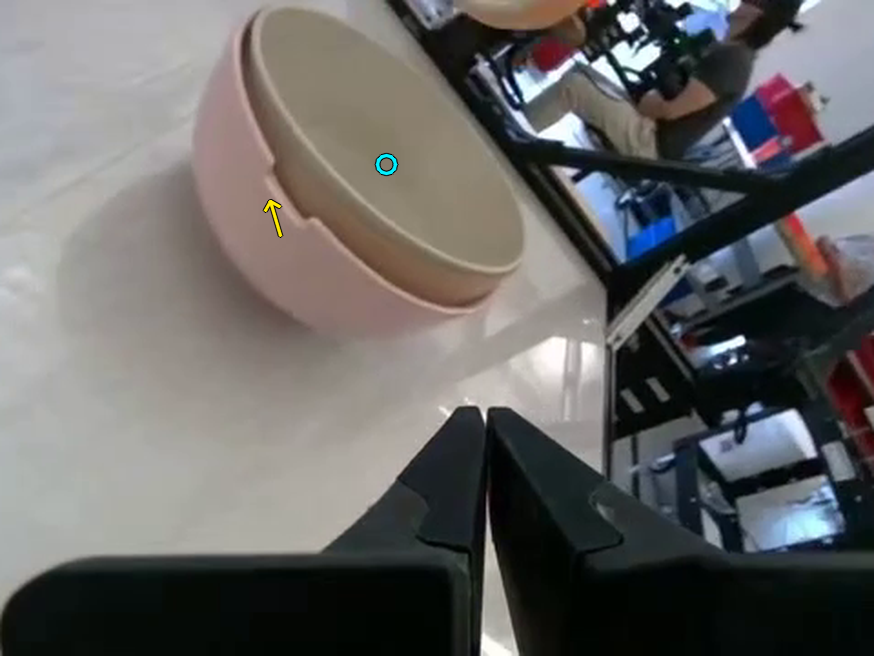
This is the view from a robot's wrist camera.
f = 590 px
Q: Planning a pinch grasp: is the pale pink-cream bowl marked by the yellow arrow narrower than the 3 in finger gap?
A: no
